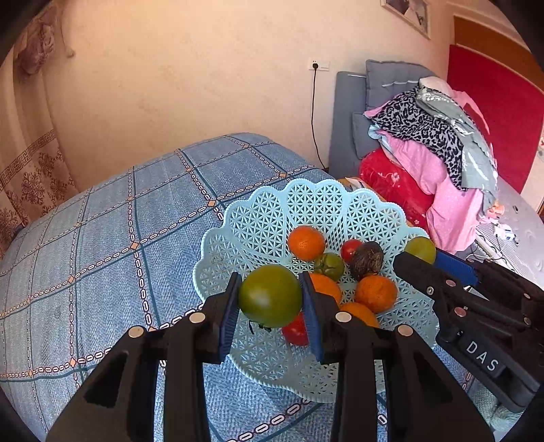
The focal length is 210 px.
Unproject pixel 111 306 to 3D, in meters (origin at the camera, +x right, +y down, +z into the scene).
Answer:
(-0.185, 0.096, 0.179)

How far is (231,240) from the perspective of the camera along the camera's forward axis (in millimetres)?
197

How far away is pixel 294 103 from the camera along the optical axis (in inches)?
45.87

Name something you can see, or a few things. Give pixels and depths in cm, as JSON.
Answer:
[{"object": "red tomato", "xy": [351, 250], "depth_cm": 20.3}, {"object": "cloth-covered table", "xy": [102, 238], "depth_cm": 24.9}, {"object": "dark fruit", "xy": [367, 260], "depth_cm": 18.1}, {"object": "pale blue basket", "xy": [258, 218], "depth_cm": 22.3}]

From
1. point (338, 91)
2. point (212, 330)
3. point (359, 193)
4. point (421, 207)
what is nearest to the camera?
point (212, 330)

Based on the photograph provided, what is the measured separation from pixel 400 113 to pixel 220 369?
5.084ft

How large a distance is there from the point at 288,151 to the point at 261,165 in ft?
0.299

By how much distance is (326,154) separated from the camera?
1561mm

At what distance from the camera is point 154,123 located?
84.9 centimetres

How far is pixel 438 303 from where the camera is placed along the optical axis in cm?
8.3

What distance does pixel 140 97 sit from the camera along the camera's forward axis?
726 millimetres

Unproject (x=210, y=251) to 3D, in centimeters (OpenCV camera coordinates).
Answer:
(-5.1, 2.3, 17.3)

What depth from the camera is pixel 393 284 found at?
0.156 m

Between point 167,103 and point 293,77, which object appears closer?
point 167,103

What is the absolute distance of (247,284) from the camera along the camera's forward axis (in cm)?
10.4

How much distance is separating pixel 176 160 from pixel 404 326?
18.60 inches

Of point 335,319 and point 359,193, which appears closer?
point 335,319

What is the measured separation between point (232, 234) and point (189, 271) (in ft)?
0.237
